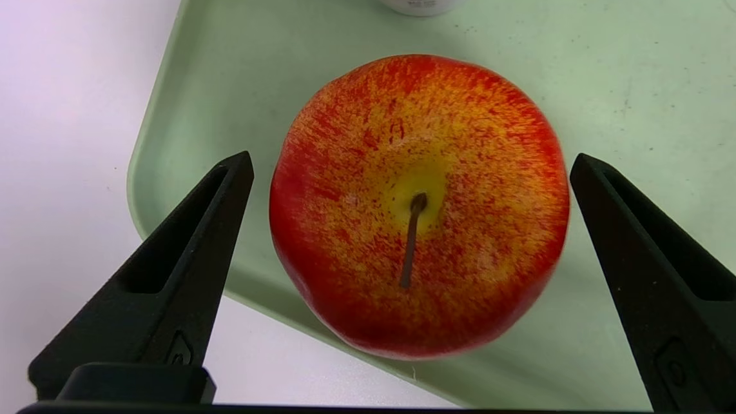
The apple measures 6.9 centimetres across.
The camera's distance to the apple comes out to 9.3 centimetres.
